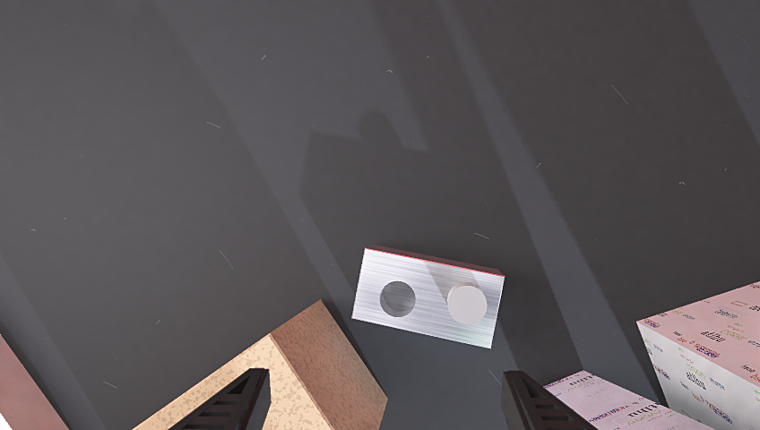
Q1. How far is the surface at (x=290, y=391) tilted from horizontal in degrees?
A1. 0

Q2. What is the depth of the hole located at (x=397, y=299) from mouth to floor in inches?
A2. 0.6

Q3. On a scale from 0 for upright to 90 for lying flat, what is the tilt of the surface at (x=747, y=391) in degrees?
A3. 0

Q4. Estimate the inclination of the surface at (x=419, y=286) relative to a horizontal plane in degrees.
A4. 0

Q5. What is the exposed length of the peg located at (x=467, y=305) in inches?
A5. 0.5

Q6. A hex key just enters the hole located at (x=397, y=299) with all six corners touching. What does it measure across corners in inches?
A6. 0.7

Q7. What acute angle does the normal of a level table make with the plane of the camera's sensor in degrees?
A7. 83

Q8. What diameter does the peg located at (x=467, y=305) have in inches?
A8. 0.7

